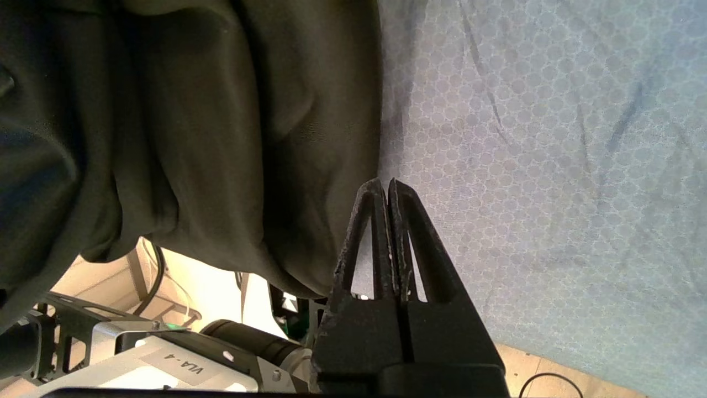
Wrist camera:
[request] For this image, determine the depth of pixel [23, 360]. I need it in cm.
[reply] 52.8 cm, roughly.
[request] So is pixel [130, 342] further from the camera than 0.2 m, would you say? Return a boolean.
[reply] true
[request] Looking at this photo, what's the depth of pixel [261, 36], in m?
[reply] It's roughly 0.201 m from the lens.
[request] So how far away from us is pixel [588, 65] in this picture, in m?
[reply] Roughly 0.167 m from the viewpoint.
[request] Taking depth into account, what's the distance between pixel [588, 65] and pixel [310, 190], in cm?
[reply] It's about 16.8 cm.
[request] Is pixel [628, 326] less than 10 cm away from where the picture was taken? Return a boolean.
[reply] false
